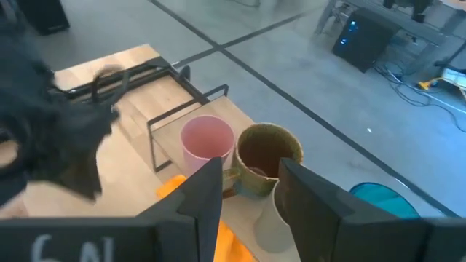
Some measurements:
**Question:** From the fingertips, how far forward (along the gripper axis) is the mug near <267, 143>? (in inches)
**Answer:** ~10.7 in

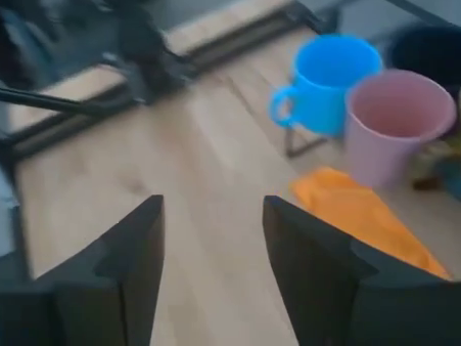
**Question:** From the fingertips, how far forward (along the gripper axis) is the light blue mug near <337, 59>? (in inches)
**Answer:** ~12.4 in

